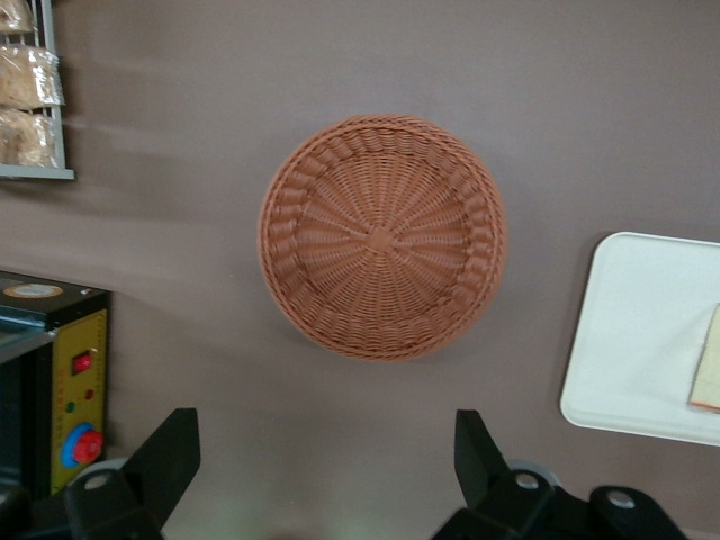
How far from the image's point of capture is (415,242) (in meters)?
0.55

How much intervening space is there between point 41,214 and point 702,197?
0.86 meters

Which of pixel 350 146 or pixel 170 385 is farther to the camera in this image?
pixel 170 385

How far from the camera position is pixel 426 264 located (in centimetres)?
55.5

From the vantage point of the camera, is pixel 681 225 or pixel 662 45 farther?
pixel 681 225

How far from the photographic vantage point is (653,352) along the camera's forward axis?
56.5 cm

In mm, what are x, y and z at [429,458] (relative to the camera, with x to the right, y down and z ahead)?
(95, 262, 624)

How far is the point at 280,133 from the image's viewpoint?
21.77 inches

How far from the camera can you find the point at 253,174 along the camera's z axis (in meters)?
0.57

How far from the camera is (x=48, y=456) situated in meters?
0.54

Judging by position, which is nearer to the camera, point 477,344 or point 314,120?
point 314,120

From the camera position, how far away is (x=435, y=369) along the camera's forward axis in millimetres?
597

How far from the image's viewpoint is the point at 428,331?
1.792ft

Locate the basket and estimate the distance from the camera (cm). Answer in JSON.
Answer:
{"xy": [383, 236], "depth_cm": 55.2}

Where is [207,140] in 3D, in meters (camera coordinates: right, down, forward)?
(-0.201, -0.176, 0.563)

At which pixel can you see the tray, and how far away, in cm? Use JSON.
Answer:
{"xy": [641, 336], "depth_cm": 56.3}

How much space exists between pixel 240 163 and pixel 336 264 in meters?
0.18

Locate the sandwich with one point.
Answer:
(709,366)

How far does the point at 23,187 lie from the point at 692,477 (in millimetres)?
1001

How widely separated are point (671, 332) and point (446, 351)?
0.945ft
